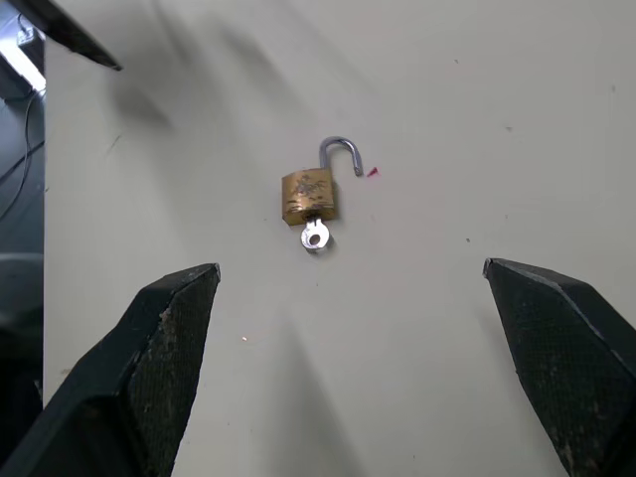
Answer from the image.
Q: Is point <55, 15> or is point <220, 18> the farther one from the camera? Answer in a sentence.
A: I'd go with point <220, 18>.
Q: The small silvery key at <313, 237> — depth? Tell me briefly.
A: 173mm, roughly.
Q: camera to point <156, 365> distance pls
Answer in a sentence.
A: That's 65mm.
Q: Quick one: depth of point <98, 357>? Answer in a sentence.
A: It's 60mm away.
